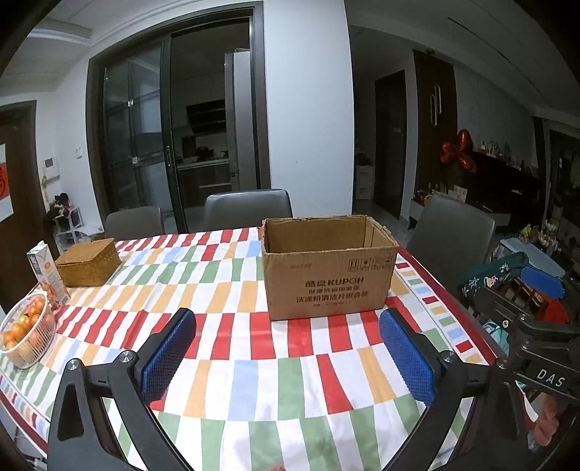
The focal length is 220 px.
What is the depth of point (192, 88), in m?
2.616
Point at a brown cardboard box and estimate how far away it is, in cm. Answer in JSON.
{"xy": [323, 265], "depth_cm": 34.8}
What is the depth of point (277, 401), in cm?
26.0
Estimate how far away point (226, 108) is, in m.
1.423
